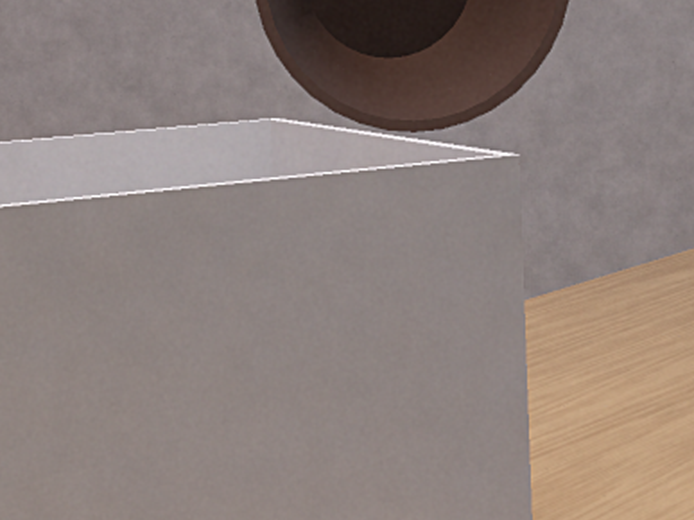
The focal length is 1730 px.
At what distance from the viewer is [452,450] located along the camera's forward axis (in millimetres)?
760

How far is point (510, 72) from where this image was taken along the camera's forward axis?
44.6 cm

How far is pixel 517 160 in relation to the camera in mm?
754

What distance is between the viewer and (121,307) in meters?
0.692

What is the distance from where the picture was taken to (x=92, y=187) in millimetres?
983

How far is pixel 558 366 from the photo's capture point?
131.5cm

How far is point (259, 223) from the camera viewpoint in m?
0.711

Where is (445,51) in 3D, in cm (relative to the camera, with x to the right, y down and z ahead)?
(2.9, -6.1, 50.8)

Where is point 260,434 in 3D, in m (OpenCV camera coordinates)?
(-0.036, 0.073, 0.723)

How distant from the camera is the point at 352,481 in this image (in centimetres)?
74.3

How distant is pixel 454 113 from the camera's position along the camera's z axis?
1.446ft
